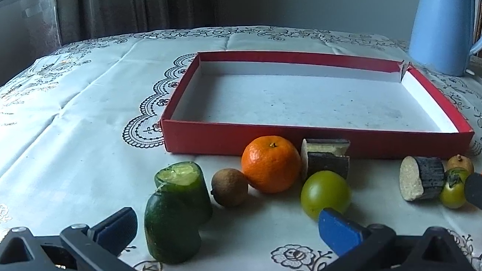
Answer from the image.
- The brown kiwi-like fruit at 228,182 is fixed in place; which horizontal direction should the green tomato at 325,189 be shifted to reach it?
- left
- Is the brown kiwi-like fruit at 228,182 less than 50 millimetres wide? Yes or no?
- yes
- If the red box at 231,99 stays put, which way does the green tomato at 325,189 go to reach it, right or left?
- left
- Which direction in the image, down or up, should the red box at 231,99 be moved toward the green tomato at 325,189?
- down
